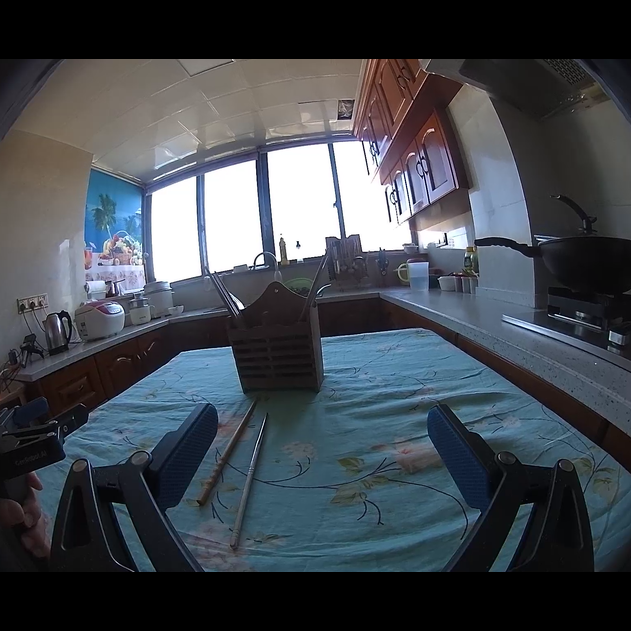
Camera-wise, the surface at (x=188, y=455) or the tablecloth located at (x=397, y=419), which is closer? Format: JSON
{"answer": "surface at (x=188, y=455)"}
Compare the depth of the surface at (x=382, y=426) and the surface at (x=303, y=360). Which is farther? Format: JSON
{"answer": "surface at (x=303, y=360)"}
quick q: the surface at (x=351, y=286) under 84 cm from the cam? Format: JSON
{"answer": false}
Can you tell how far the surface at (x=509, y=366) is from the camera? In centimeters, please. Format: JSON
{"answer_cm": 32.9}
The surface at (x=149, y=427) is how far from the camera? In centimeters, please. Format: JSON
{"answer_cm": 30.6}
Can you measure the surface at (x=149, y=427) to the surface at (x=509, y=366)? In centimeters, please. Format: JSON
{"answer_cm": 60.3}
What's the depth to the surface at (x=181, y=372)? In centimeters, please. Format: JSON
{"answer_cm": 56.9}
